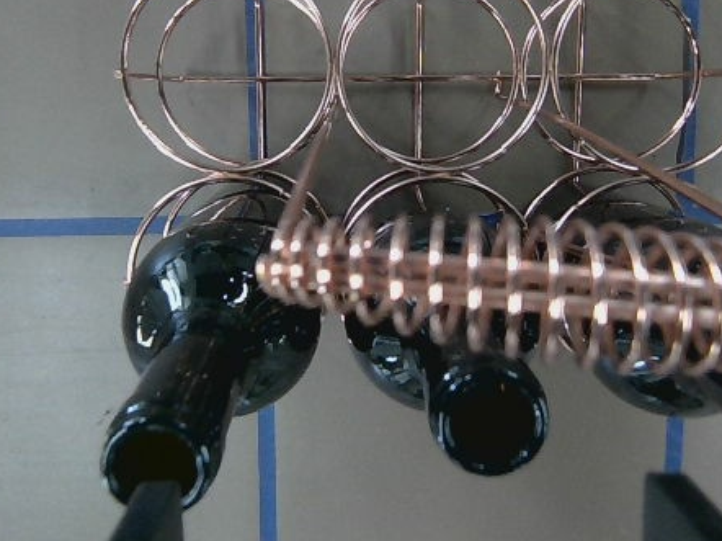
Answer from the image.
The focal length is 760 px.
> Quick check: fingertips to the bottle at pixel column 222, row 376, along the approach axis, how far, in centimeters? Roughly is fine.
Approximately 5 centimeters
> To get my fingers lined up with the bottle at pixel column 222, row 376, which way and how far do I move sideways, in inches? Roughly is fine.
Left by 2 inches
